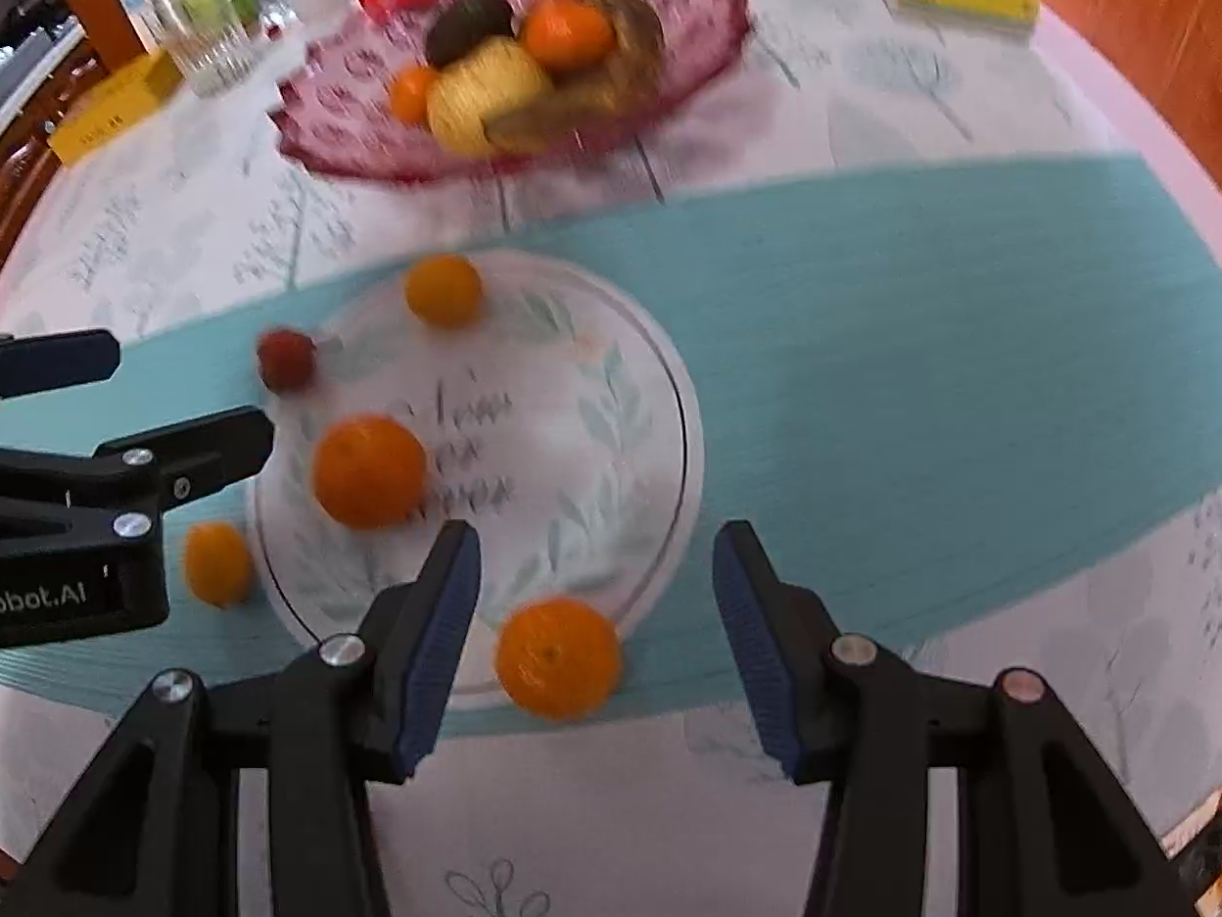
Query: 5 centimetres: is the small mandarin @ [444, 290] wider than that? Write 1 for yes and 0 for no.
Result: 0
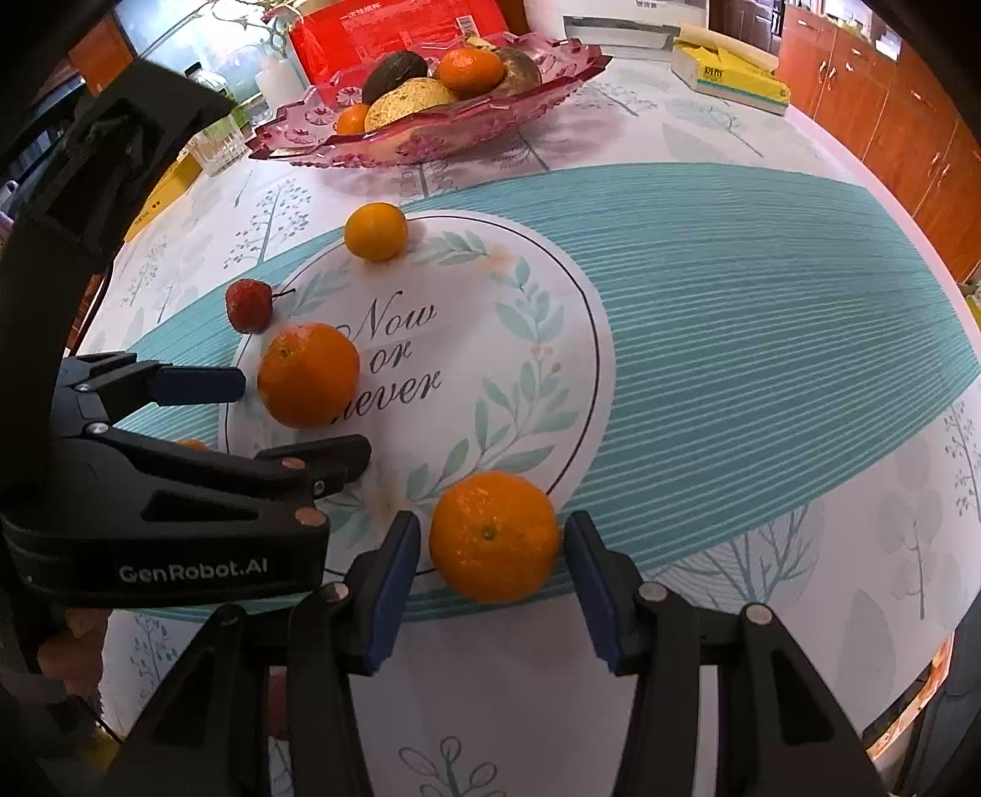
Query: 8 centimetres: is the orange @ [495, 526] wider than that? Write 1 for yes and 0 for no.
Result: 0
